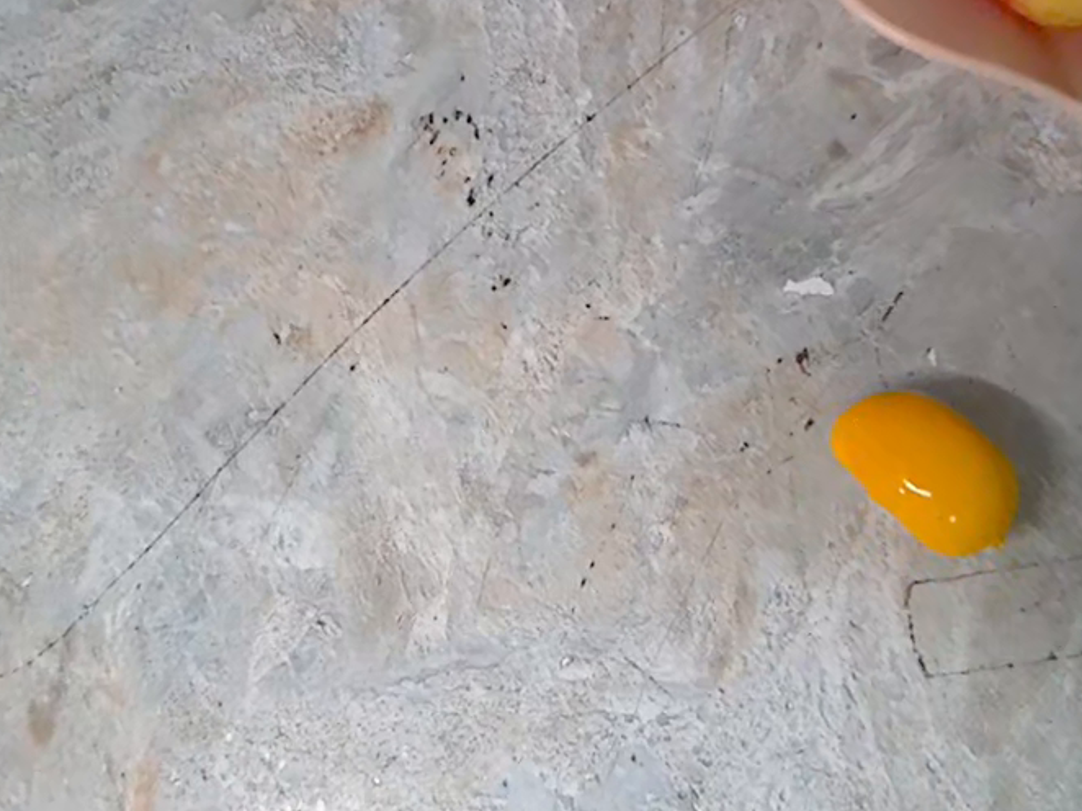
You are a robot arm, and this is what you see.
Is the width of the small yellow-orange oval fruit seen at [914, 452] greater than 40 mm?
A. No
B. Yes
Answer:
A.
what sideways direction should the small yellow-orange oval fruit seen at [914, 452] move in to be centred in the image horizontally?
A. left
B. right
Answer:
A.
